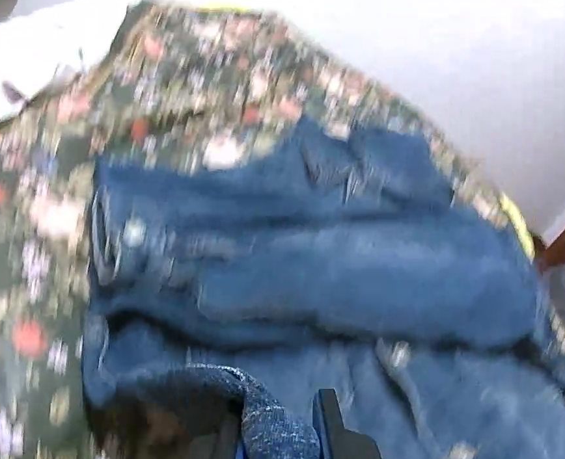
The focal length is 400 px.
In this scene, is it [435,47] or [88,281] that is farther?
[435,47]

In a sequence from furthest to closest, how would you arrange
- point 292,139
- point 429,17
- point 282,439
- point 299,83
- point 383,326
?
point 429,17, point 299,83, point 292,139, point 383,326, point 282,439

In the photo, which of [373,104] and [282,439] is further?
[373,104]

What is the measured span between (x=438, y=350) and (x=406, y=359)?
3.9 centimetres

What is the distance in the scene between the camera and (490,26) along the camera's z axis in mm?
1384

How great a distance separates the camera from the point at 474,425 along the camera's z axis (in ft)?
0.746

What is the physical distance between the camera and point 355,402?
0.249 m

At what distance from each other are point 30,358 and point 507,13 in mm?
1884

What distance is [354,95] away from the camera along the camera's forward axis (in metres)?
0.750

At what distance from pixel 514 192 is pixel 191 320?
7.314 feet

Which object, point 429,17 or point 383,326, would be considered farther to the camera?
point 429,17

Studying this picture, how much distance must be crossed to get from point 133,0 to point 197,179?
1.890 ft

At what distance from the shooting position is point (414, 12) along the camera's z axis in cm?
137.4

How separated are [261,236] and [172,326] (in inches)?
4.68

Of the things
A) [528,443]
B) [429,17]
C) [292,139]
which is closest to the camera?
[528,443]

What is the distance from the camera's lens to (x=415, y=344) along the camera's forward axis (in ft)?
1.000

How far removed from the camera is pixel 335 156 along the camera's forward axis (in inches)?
17.30

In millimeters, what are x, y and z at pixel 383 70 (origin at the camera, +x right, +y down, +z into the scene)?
(411, -680, 1553)

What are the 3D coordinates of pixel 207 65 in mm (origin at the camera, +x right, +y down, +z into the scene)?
(-115, -263, 590)

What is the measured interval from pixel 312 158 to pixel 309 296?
172 millimetres

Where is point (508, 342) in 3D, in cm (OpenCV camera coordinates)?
(22.0, 10.1, 33.2)

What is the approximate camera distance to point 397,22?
1406mm

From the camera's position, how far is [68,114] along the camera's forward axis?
371mm
